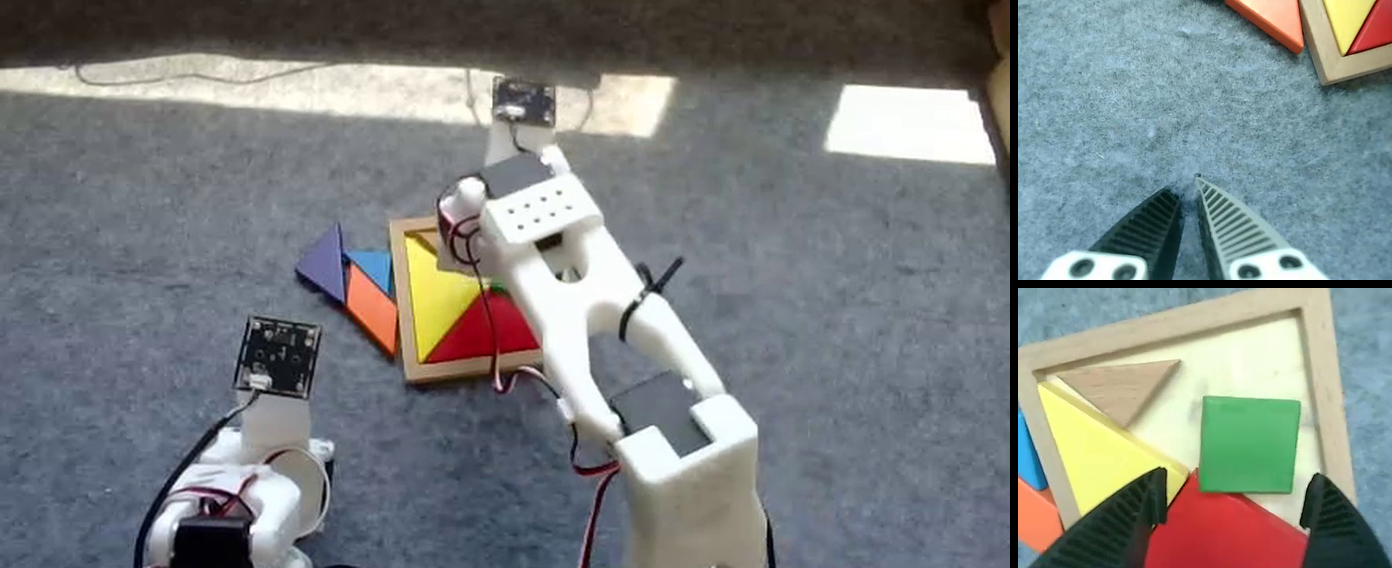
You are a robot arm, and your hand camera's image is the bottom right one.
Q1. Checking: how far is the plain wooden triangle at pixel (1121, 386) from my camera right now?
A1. About 13.0 cm

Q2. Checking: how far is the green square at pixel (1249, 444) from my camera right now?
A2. About 12.9 cm

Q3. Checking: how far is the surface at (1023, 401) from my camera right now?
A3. About 13.6 cm

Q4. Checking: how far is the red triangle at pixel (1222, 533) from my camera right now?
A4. About 14.5 cm

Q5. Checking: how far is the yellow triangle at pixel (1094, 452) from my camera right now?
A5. About 13.9 cm

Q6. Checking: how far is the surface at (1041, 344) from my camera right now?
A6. About 12.8 cm

